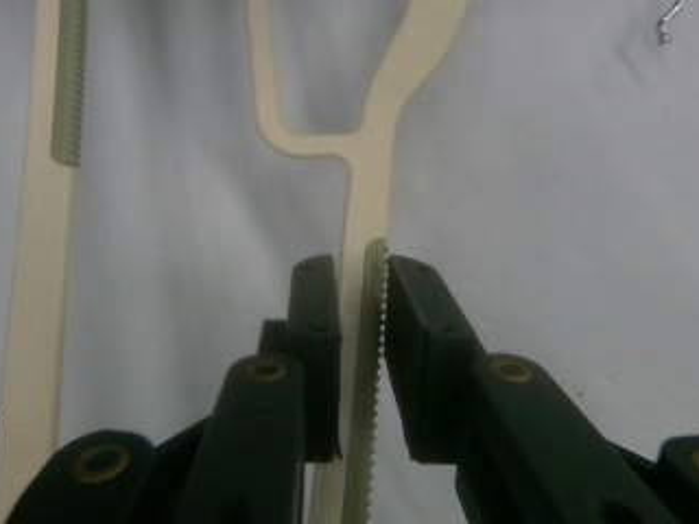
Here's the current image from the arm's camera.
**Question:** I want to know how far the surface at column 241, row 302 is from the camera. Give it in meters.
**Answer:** 0.153 meters

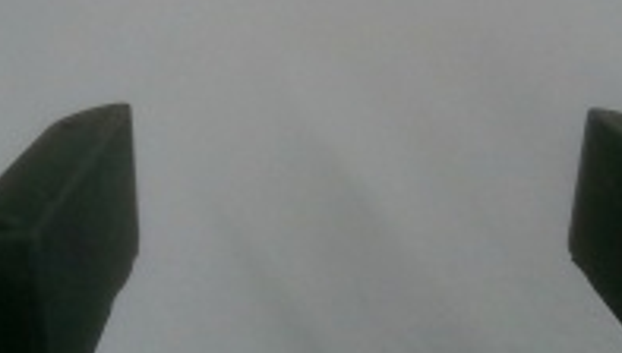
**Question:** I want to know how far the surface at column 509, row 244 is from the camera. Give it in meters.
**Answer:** 0.205 meters

